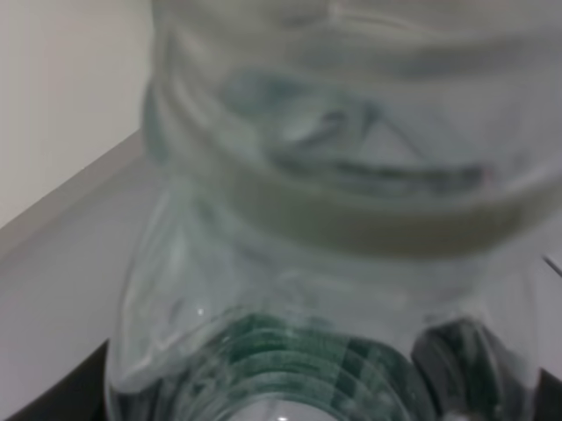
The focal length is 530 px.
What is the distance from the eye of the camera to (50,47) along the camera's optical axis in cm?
21.2

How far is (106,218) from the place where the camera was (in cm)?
32.1

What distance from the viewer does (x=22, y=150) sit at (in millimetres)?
248

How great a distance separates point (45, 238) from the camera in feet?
1.04

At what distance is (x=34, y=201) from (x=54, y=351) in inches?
3.36

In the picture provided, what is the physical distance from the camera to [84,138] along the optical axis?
0.895ft

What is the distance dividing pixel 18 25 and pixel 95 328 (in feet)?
0.57

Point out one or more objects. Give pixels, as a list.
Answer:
- bottle (334,219)

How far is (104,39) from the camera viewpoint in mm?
228

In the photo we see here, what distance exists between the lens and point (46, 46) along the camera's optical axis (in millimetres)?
209

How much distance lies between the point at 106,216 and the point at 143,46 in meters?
0.12

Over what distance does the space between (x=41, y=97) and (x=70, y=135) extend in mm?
36

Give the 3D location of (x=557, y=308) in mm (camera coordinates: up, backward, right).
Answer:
(-54, -302, 157)

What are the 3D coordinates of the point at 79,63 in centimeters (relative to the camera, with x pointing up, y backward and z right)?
(6.4, -22.9, -8.6)

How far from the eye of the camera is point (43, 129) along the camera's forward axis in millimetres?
247
